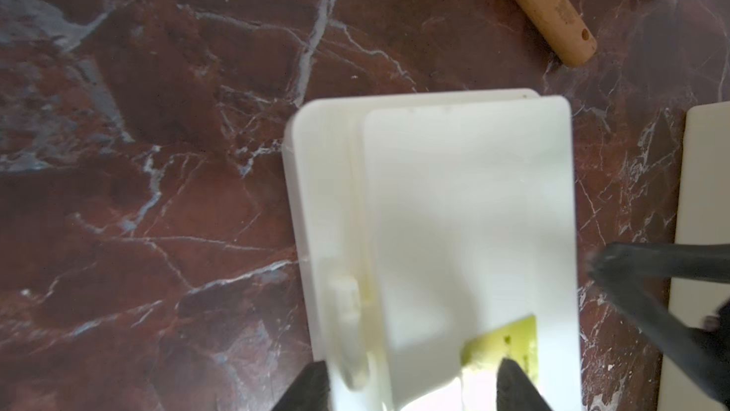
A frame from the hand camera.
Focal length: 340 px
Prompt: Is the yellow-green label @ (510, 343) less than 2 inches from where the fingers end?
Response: Yes

